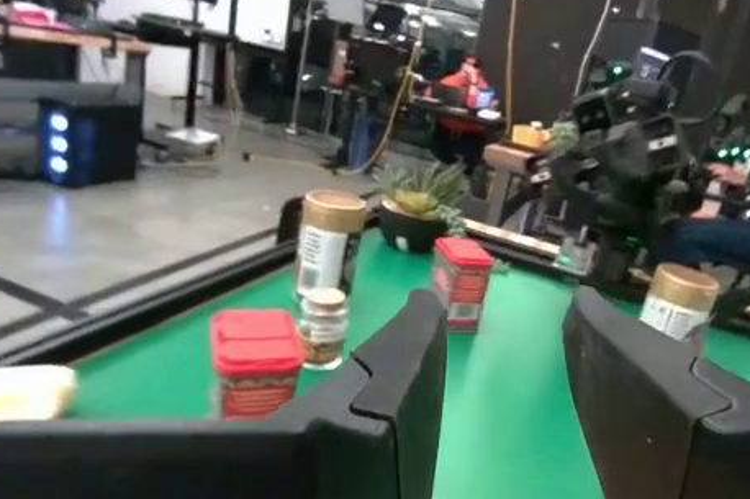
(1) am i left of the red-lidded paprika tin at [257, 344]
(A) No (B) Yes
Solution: A
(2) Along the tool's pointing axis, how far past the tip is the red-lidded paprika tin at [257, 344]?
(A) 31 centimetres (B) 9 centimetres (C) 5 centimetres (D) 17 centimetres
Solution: D
